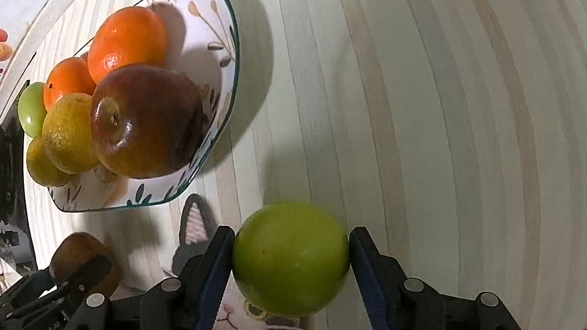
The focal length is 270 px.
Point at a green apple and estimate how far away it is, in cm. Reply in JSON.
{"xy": [291, 248], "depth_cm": 9.1}
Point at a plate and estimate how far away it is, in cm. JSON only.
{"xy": [197, 14], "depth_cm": 14.5}
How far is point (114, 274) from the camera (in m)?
0.17
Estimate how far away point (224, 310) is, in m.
0.15
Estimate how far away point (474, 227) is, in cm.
11.1
